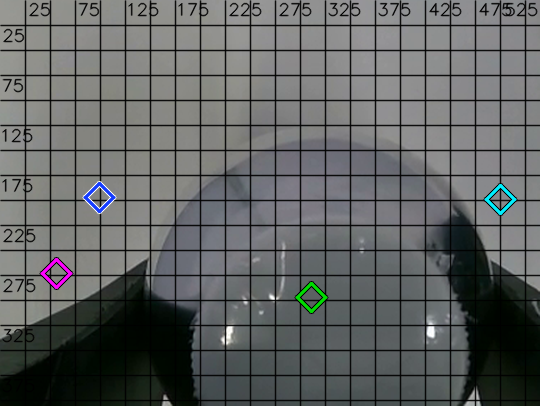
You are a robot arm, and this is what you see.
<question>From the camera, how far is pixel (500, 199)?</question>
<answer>roughly 23.6 centimetres</answer>
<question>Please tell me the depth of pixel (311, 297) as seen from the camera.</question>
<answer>roughly 8.7 centimetres</answer>
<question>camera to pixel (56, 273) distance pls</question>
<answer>roughly 24.7 centimetres</answer>
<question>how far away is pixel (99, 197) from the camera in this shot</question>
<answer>roughly 24.7 centimetres</answer>
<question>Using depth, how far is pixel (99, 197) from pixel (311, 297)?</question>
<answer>roughly 18.0 centimetres</answer>
